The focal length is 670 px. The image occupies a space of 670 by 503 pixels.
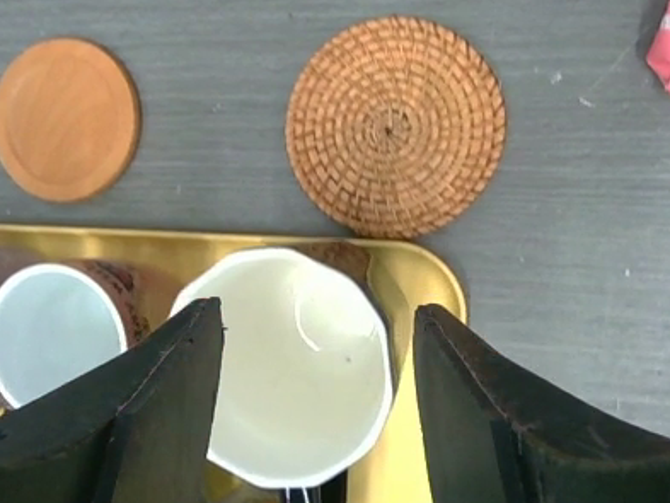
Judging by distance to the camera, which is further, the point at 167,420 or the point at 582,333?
the point at 582,333

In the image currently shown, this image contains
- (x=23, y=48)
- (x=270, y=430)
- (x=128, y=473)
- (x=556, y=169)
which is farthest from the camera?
(x=23, y=48)

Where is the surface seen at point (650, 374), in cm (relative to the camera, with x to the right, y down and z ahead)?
(14.7, 5.7, 31.3)

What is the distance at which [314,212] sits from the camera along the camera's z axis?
1.118 feet

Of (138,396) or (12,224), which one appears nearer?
(138,396)

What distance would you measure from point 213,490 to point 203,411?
0.253 meters

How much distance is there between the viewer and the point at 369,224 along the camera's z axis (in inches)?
13.03

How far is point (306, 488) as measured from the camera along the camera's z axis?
0.834 feet

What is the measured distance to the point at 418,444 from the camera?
0.335 metres

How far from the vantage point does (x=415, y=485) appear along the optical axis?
33.7 cm

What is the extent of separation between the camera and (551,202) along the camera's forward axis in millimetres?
317

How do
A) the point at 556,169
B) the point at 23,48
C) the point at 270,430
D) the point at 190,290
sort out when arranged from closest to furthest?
the point at 190,290 → the point at 270,430 → the point at 556,169 → the point at 23,48

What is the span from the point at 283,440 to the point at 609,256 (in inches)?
6.82

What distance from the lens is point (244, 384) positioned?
0.265m

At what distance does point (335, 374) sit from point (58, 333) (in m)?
0.133

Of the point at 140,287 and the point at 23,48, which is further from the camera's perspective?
the point at 23,48

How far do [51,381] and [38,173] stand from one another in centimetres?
12.5

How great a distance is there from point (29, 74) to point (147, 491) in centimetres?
33.4

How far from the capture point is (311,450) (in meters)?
0.246

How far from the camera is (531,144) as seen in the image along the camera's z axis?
0.317m

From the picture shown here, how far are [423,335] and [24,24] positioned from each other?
33.7 cm

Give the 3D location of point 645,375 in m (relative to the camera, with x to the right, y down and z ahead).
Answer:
(0.144, 0.058, 0.313)

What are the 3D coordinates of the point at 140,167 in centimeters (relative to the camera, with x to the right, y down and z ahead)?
(-10.5, -4.5, 35.9)
